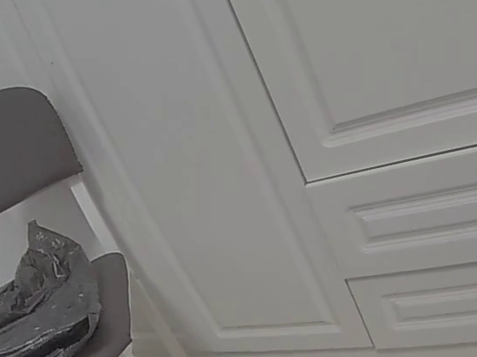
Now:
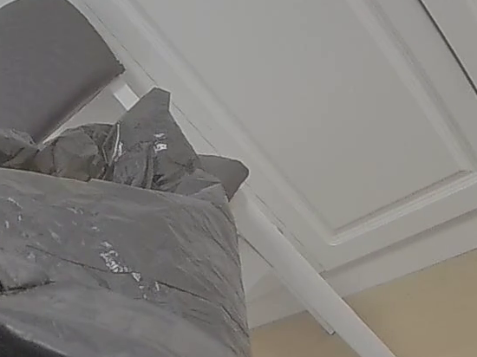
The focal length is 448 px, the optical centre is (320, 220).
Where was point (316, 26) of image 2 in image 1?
[233, 194]
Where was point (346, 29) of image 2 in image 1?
[255, 203]
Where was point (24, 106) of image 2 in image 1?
out of view
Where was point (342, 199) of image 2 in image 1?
[232, 310]
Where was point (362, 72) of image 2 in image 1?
[261, 235]
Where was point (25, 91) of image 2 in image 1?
[0, 171]
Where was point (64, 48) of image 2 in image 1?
[37, 144]
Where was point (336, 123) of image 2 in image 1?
[236, 261]
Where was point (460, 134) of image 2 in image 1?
[327, 299]
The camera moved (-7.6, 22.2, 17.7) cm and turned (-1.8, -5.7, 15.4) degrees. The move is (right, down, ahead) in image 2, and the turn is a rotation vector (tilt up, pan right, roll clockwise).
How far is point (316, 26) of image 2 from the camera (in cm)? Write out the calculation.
Same point in image 1: (233, 194)
Lens distortion: too large to triangulate
Estimated depth ≈ 57.1 cm
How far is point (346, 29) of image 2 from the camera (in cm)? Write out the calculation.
Same point in image 1: (255, 203)
Lens distortion: too large to triangulate
Estimated depth ≈ 56.5 cm
